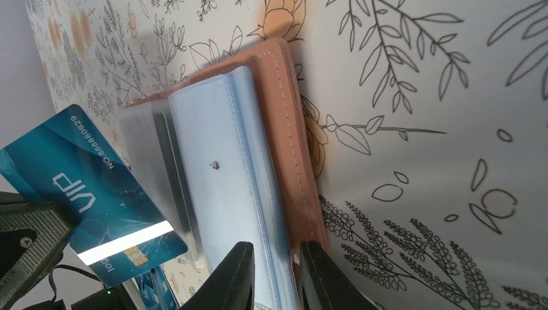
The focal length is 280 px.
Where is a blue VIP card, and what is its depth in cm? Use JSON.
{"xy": [61, 165], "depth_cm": 12.5}
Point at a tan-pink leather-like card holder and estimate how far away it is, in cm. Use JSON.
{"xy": [267, 58], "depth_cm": 8.4}
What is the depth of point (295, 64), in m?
0.085
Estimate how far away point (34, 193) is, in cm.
12.9
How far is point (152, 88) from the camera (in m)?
0.169
